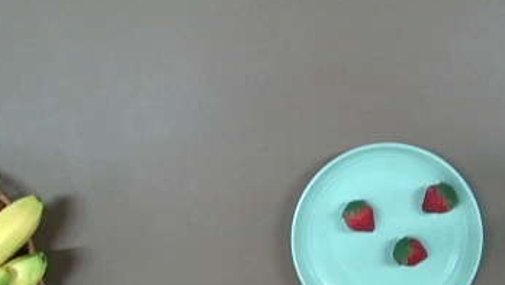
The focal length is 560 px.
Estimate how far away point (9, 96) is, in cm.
60.0
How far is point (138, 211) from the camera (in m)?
0.61
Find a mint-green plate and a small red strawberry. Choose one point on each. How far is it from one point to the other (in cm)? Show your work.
Mint-green plate: at (347, 269), depth ~ 60.6 cm
Small red strawberry: at (357, 214), depth ~ 57.6 cm
Offset across the image ~ 6.2 cm
Depth offset = 60.6 - 57.6 = 3.0 cm
Distance = sqrt(offset across the image**2 + depth offset**2) = sqrt(6.2**2 + 3.0**2) = 6.9 cm
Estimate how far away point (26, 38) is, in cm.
59.5
